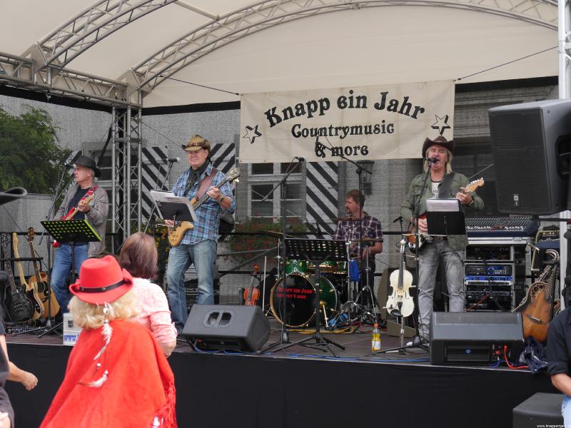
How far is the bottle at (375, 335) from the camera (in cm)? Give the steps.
Edges: (376, 321), (376, 352)
Physical span ≈ 24.7 cm
Span in the image = 352 − 321 = 31 px
Focal length ≈ 1050 px
Distance = focal length × physical span ÷ span in the image = 1050 × 24.7 ÷ 31 = 836.6 cm
